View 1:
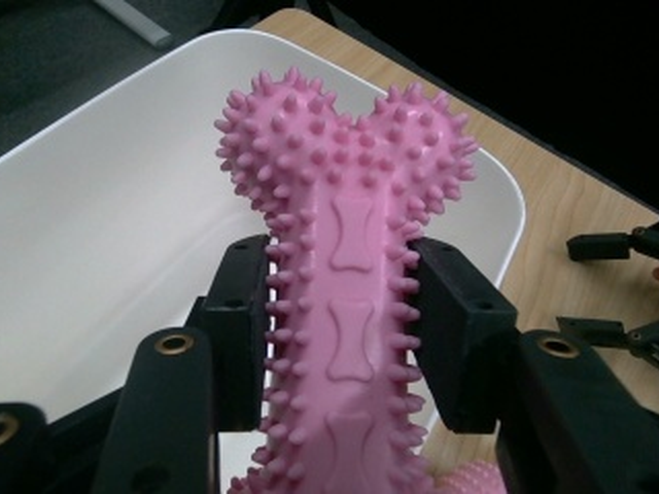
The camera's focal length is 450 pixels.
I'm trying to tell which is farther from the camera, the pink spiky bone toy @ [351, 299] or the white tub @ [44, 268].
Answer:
the white tub
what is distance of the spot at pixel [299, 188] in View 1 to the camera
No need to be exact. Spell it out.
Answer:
nine centimetres
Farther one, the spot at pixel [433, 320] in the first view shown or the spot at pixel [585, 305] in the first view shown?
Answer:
the spot at pixel [585, 305] in the first view shown
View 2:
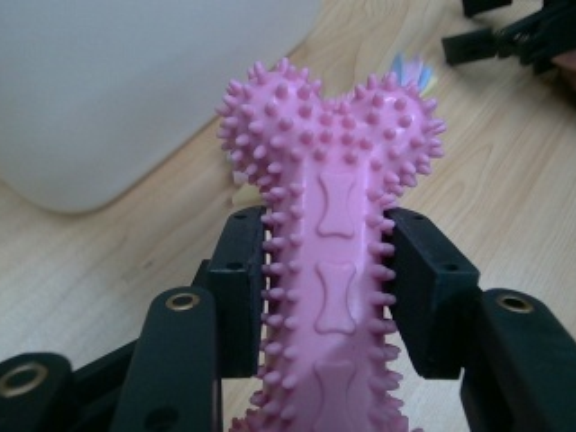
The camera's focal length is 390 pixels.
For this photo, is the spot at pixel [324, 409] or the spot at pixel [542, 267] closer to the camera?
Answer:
the spot at pixel [324, 409]
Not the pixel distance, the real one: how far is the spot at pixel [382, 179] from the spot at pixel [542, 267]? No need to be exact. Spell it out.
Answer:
twenty-three centimetres
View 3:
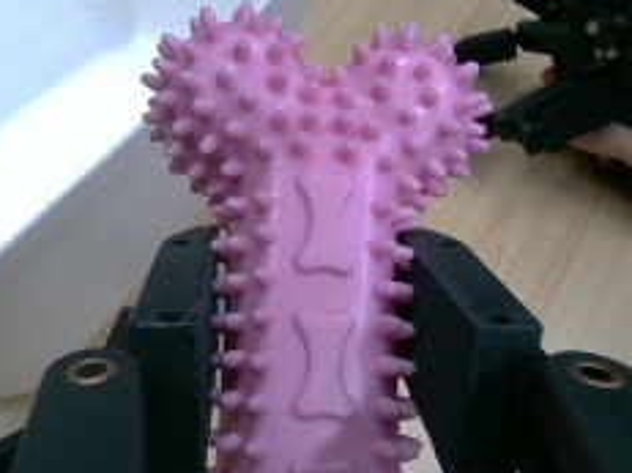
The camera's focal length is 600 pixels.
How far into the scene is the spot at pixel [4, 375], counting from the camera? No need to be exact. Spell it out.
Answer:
twenty-four centimetres
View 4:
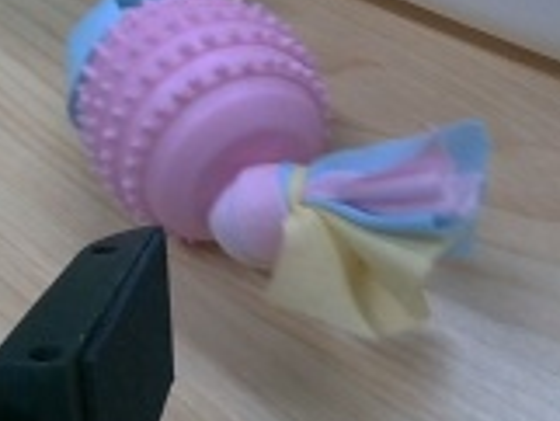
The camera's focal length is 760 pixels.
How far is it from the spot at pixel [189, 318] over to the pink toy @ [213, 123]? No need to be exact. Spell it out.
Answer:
five centimetres
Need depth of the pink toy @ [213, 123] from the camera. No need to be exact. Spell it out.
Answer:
fifteen centimetres
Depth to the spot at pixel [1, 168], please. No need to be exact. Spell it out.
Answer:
twenty-two centimetres
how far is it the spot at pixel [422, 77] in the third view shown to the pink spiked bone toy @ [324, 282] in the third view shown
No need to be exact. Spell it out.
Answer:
four centimetres
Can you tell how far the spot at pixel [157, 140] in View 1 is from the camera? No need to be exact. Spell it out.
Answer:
twenty-four centimetres
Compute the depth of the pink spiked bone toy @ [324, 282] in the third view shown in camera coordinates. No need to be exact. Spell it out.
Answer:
nine centimetres
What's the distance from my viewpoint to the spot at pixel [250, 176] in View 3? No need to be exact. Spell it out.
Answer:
nine centimetres
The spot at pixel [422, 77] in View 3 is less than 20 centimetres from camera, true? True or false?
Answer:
true
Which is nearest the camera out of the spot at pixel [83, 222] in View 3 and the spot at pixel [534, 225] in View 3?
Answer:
the spot at pixel [83, 222] in View 3
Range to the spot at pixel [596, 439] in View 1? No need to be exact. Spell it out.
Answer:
five centimetres
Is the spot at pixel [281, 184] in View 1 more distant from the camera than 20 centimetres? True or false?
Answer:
false
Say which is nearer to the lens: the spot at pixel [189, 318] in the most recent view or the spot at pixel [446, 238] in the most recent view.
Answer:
the spot at pixel [446, 238] in the most recent view
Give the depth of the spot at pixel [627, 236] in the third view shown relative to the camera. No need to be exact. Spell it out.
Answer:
forty-two centimetres
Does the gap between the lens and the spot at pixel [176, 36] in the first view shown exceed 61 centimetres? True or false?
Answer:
true
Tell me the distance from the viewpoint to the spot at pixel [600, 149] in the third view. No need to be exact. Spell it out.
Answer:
thirty-eight centimetres
